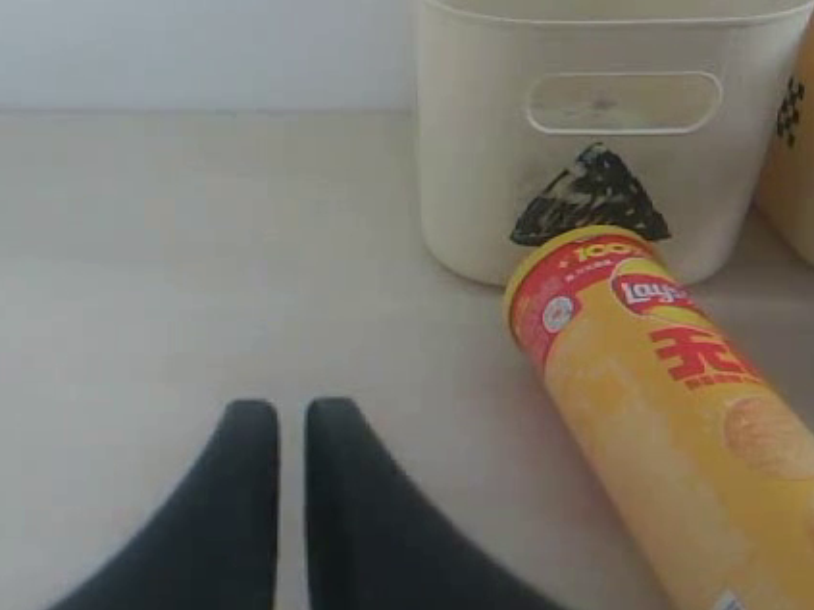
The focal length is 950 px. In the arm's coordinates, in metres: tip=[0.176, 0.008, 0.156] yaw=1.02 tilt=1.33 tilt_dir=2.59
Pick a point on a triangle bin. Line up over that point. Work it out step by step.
Triangle bin: pixel (607, 81)
Spot straight below the gripper: below the picture
Offset right in the picture ≈ 0.137 m
Offset up in the picture ≈ 0.308 m
Picture right, in the arm's axes = (cos(yaw), sin(yaw)) = (cos(1.02), sin(1.02)) = (0.523, 0.852)
Picture up, in the arm's axes = (-sin(yaw), cos(yaw)) = (-0.852, 0.523)
Move = offset right × picture right + offset up × picture up = 0.137 × (0.523, 0.852) + 0.308 × (-0.852, 0.523) = (-0.191, 0.278) m
New position = tip + move = (0.176, 0.008) + (-0.191, 0.278) = (-0.015, 0.286) m
Distance to move = √((-0.191)² + 0.278²) = 0.337 m
Lined up already (within 0.02 m)? 0.337 ≥ 0.02, so no
